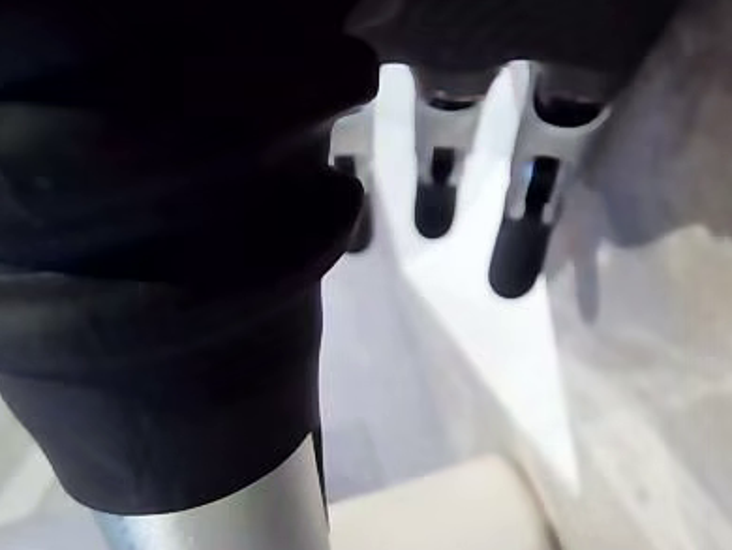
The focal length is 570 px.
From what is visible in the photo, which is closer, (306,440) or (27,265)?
(27,265)

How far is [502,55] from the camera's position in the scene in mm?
87

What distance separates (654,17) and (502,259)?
90 mm

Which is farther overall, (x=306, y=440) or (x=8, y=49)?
(x=306, y=440)

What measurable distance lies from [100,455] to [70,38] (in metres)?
0.05

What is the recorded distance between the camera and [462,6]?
0.07 m

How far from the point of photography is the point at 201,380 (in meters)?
0.07

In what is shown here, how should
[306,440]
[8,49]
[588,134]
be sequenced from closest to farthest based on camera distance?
[8,49], [306,440], [588,134]

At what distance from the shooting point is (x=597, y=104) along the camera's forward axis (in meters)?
0.11

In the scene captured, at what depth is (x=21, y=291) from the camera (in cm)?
6.1

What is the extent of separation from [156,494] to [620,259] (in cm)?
12.9

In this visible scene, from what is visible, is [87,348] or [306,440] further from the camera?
[306,440]

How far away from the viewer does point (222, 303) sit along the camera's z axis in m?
0.06

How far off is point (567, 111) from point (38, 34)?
9.8 centimetres

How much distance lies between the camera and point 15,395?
0.07 metres

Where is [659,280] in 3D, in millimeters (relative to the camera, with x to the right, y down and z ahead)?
(74, 1, 138)

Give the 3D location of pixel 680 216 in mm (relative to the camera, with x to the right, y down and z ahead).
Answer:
(71, -13, 123)

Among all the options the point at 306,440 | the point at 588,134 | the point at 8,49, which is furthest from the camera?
the point at 588,134

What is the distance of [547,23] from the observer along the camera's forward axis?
80mm

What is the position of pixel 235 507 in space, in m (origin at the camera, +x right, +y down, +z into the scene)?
(-0.019, 0.034, 0.082)

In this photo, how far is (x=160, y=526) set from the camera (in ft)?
0.27

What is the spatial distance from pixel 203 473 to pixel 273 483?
0.01 meters
